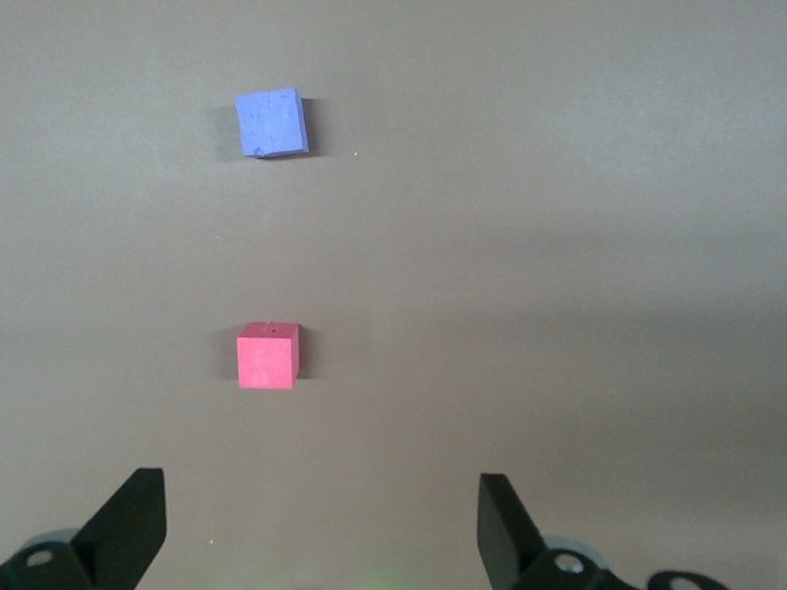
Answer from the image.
Query: Which way is the purple-blue cube near (271,117) from the fingertips, left or right, and how far (cm)?
Result: left by 7.4 cm
Query: The purple-blue cube near (271,117): does the gripper go up or down in its camera picture to point straight at it?
Result: up
Query: Work out how far left or right the pinkish-red cube near (267,345) is from the claw. Give it in cm.
Result: left by 8.6 cm
Query: How far ahead along the tool axis is the purple-blue cube near (271,117) from the TCP (cm)?
Result: 38.3 cm
